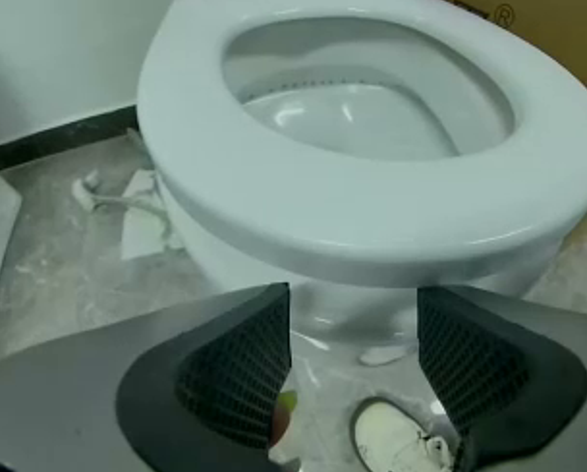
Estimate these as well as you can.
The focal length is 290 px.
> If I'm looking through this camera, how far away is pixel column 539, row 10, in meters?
Somewhere near 0.188 m.
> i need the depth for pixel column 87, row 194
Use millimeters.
Estimated at 687 mm.
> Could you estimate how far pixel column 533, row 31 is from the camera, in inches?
About 8.3 in.
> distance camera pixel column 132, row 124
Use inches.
Roughly 32.6 in from the viewpoint.
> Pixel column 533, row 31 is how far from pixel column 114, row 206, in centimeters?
My estimate is 89.7 cm.
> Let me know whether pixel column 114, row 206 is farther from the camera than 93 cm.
no
